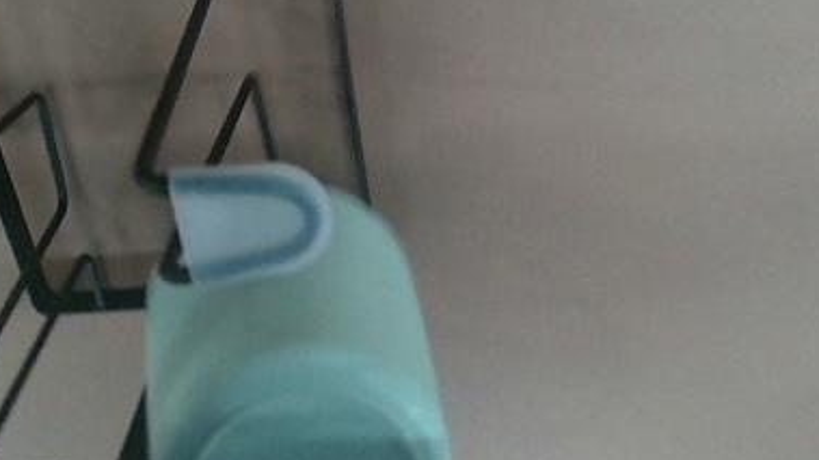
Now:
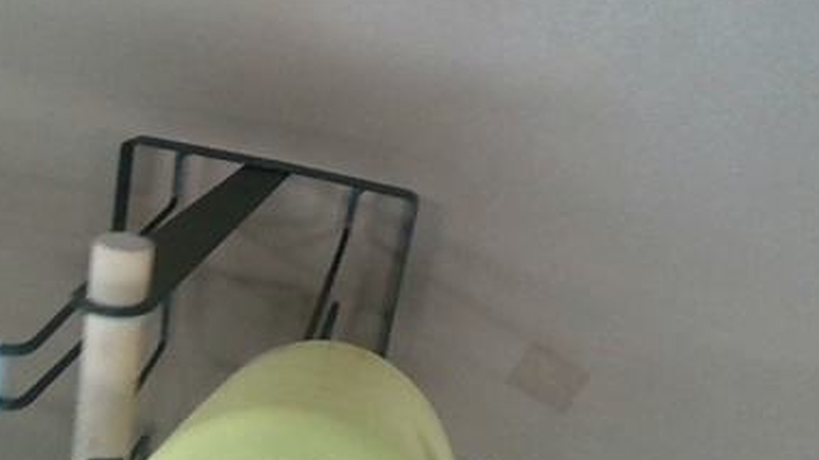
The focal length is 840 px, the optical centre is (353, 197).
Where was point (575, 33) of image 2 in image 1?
out of view
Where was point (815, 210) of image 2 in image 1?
out of view
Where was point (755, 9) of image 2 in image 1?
out of view
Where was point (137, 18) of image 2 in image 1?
out of view
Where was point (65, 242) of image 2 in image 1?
out of view
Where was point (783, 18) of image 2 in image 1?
out of view
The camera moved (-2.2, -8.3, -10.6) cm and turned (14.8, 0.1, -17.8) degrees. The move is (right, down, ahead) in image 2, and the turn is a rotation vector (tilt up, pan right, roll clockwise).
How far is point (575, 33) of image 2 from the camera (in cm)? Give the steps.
In image 1: out of view, so can't triangulate
Depth ≈ 33.6 cm
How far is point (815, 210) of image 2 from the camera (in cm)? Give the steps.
In image 1: out of view, so can't triangulate
Depth ≈ 33.8 cm
